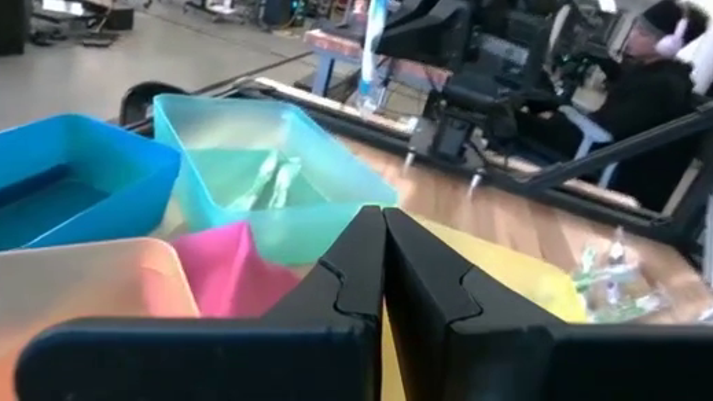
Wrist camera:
forward reach from the gripper tips to the blue bin located at (59, 181) ... 0.293 meters
the blue bin located at (59, 181) lateral offset from the gripper axis ... left: 0.280 meters
